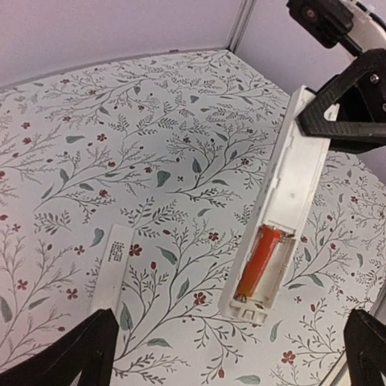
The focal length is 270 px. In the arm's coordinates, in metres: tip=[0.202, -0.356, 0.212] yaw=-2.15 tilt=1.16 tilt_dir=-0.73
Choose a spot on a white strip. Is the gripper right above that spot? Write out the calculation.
White strip: at (111, 269)
Going straight down, the gripper lands at: (163, 360)
Gap right in the picture ≈ -0.070 m
Gap up in the picture ≈ 0.092 m
Picture right, in the arm's axes = (cos(yaw), sin(yaw)) = (cos(-2.15), sin(-2.15)) = (-0.547, -0.837)
Picture up, in the arm's axes = (-sin(yaw), cos(yaw)) = (0.837, -0.547)
Move = gap right × picture right + gap up × picture up = -0.070 × (-0.547, -0.837) + 0.092 × (0.837, -0.547) = (0.115, 0.008) m
New position = tip + move = (0.202, -0.356) + (0.115, 0.008) = (0.317, -0.348) m
Distance to move = √(0.115² + 0.008²) = 0.115 m
Lined up (within 0.02 m)? 0.115 ≥ 0.02, so no
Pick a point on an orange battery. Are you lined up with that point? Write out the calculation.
Orange battery: at (260, 260)
Going straight down, the gripper lands at: (163, 360)
Gap right in the picture ≈ 0.026 m
Gap up in the picture ≈ 0.046 m
Picture right, in the arm's axes = (cos(yaw), sin(yaw)) = (cos(-2.15), sin(-2.15)) = (-0.547, -0.837)
Picture up, in the arm's axes = (-sin(yaw), cos(yaw)) = (0.837, -0.547)
Move = gap right × picture right + gap up × picture up = 0.026 × (-0.547, -0.837) + 0.046 × (0.837, -0.547) = (0.024, -0.047) m
New position = tip + move = (0.202, -0.356) + (0.024, -0.047) = (0.226, -0.403) m
Distance to move = √(0.024² + (-0.047)²) = 0.053 m
Lined up (within 0.02 m)? 0.053 ≥ 0.02, so no
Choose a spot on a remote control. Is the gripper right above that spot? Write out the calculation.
Remote control: at (293, 186)
Going straight down, the gripper lands at: (163, 360)
Gap right in the picture ≈ 0.038 m
Gap up in the picture ≈ 0.082 m
Picture right, in the arm's axes = (cos(yaw), sin(yaw)) = (cos(-2.15), sin(-2.15)) = (-0.547, -0.837)
Picture up, in the arm's axes = (-sin(yaw), cos(yaw)) = (0.837, -0.547)
Move = gap right × picture right + gap up × picture up = 0.038 × (-0.547, -0.837) + 0.082 × (0.837, -0.547) = (0.048, -0.077) m
New position = tip + move = (0.202, -0.356) + (0.048, -0.077) = (0.250, -0.433) m
Distance to move = √(0.048² + (-0.077)²) = 0.091 m
Lined up (within 0.02 m)? 0.091 ≥ 0.02, so no
